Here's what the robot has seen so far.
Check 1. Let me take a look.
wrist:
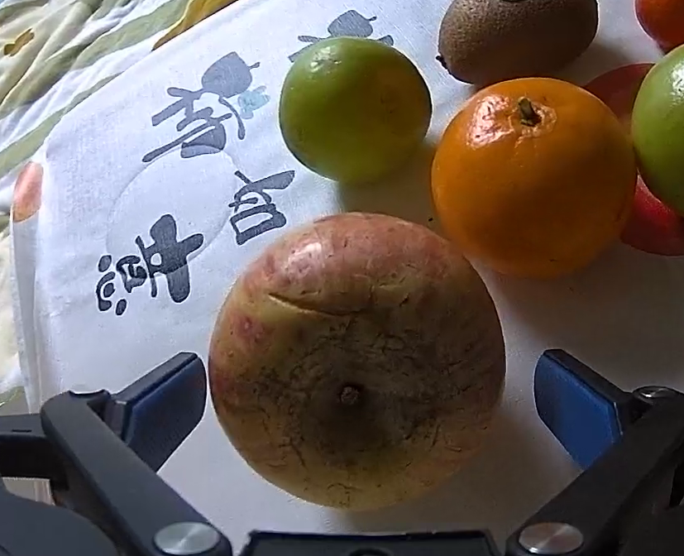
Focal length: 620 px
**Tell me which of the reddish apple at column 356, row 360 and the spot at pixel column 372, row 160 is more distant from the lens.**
The spot at pixel column 372, row 160.

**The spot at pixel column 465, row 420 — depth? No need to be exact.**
122 mm.

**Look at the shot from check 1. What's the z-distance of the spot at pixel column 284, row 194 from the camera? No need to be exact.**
240 mm.

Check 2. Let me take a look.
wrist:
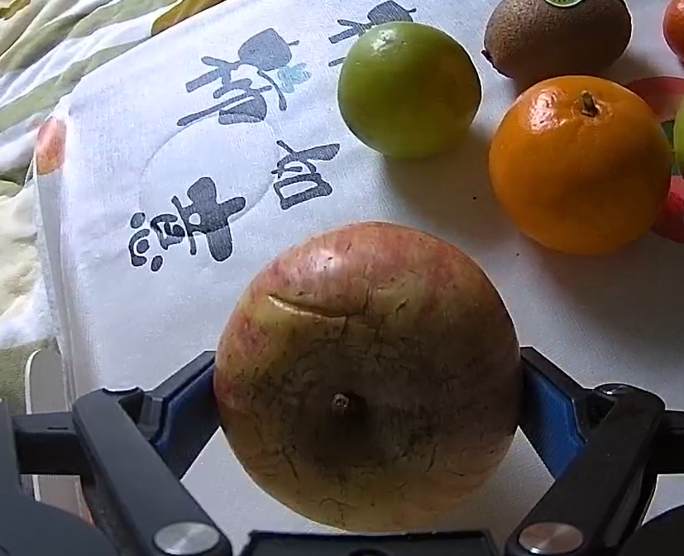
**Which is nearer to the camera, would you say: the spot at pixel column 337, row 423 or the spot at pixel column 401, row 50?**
The spot at pixel column 337, row 423.

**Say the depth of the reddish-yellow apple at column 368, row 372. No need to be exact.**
114 mm.

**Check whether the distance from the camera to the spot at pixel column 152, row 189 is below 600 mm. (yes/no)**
Yes.

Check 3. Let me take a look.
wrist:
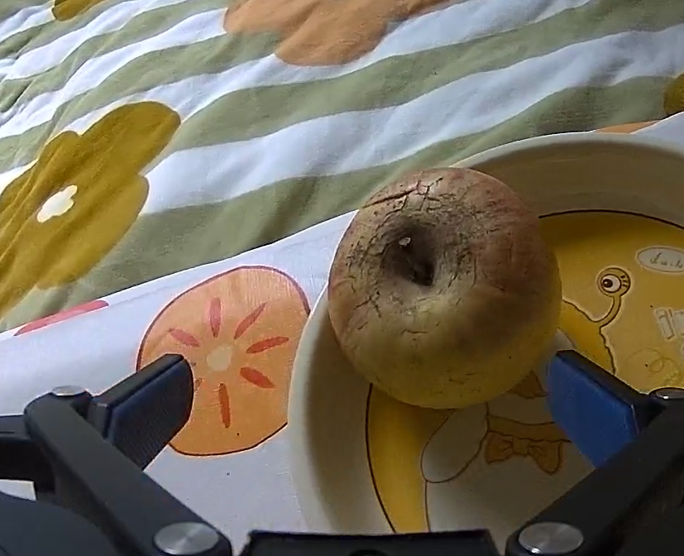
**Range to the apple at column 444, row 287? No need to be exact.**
169 mm.

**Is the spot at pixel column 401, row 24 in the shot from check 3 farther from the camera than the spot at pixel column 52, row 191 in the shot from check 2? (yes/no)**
Yes.

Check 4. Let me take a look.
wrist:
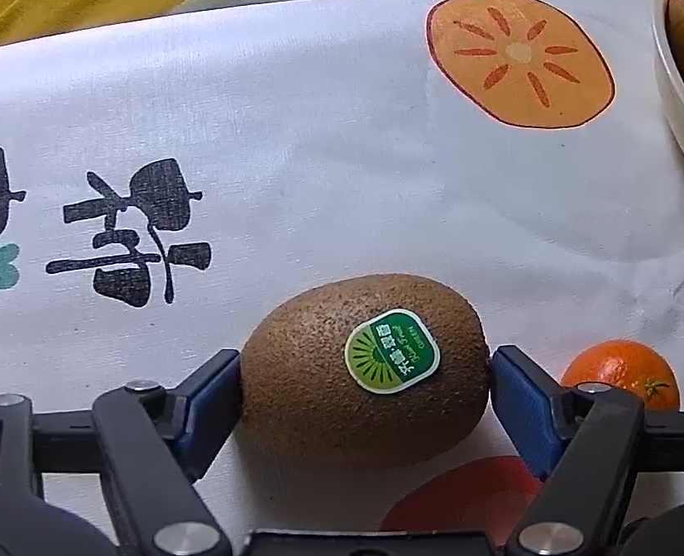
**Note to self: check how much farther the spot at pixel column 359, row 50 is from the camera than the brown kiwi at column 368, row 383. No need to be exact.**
99 mm.

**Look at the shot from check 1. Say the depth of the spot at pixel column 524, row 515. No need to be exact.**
152 mm.

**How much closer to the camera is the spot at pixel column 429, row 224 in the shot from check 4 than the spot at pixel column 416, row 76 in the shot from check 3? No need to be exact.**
384 mm.

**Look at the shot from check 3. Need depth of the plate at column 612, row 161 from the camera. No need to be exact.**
219 mm.

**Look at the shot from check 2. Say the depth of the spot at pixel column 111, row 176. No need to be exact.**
283 mm.

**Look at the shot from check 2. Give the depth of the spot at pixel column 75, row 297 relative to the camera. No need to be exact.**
245 mm.

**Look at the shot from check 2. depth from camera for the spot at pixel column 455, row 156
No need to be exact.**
235 mm.

